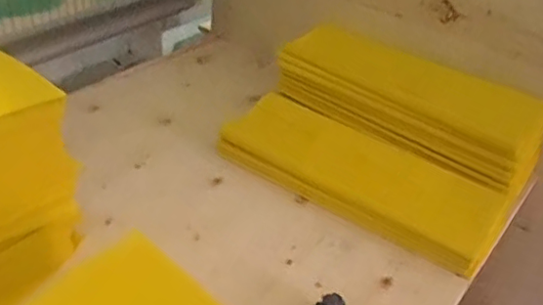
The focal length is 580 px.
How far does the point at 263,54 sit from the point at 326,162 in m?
0.342

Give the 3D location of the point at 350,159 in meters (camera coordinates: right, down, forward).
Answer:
(0.101, 0.009, 0.751)

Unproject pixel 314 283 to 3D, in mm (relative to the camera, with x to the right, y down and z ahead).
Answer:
(47, 141, 628)

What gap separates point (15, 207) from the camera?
55.3cm

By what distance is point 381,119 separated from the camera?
2.600 feet

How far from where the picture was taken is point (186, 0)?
110.8 centimetres

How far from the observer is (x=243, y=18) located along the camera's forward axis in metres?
1.091

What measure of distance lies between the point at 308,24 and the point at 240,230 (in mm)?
466

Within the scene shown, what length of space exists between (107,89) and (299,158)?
1.166 feet

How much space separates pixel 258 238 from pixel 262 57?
1.399ft

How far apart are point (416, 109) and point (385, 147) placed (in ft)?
0.209

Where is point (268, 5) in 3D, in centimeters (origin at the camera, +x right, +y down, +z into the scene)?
(-0.6, -26.2, 105.0)

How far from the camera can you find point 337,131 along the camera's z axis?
31.61 inches

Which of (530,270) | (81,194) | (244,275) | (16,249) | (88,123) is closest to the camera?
(16,249)

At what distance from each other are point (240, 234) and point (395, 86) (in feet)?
0.966

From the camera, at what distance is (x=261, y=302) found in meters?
0.609

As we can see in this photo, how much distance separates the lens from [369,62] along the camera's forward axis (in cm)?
81.8

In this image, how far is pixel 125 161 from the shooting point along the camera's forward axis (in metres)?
0.773

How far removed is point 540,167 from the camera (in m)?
0.833

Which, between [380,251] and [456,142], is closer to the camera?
[380,251]

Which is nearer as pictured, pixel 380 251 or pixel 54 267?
pixel 54 267

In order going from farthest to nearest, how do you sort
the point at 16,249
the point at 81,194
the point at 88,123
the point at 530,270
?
the point at 530,270 → the point at 88,123 → the point at 81,194 → the point at 16,249

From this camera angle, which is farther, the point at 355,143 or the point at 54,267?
the point at 355,143
